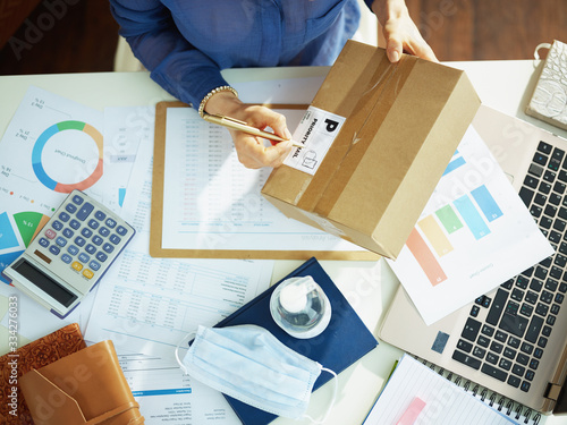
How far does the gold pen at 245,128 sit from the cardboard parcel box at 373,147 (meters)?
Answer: About 0.155 m.
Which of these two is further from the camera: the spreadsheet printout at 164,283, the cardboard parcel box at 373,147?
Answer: The spreadsheet printout.
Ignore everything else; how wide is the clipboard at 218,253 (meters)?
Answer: About 0.239 m.
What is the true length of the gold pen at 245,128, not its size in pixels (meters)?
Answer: About 0.127 m.
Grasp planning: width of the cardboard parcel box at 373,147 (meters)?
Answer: About 0.178 m.
